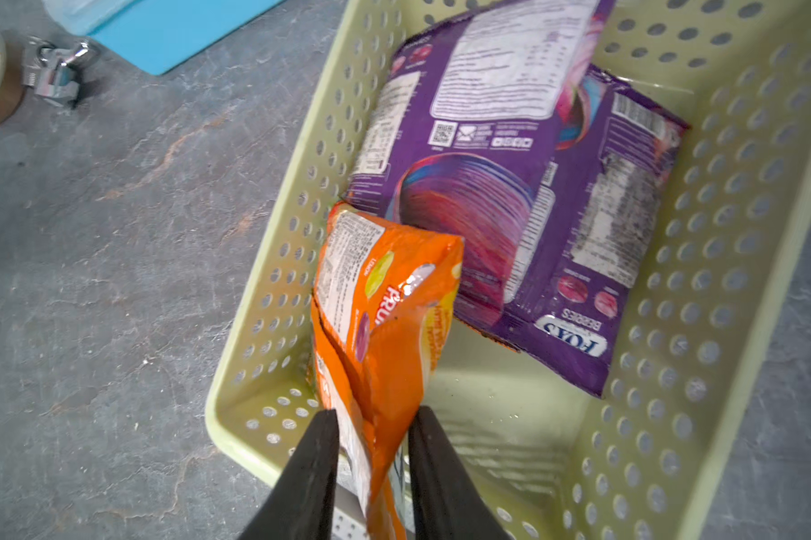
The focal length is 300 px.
What's the approach distance from the fingertips to the orange candy bag at (390, 267)?
A. 3.4 centimetres
B. 6.8 centimetres
Answer: A.
What's the hand-relative offset to the basket at (582, 467)?
A. 11.9 centimetres to the right; 8.8 centimetres up; 4.4 centimetres forward
B. 11.9 centimetres to the left; 8.8 centimetres up; 4.4 centimetres forward
C. 11.9 centimetres to the left; 8.8 centimetres down; 4.4 centimetres forward
D. 11.9 centimetres to the right; 8.8 centimetres down; 4.4 centimetres forward
Answer: D.
What's the lateral misalignment of the purple candy bag at (498, 158) relative to the jaws?
A. 5.6 centimetres to the left
B. 5.6 centimetres to the right
Answer: B.
What's the forward offset of the purple candy bag at (498, 158) from the fingertips along the tool axis?
A. 8.1 centimetres
B. 13.9 centimetres
Answer: A.
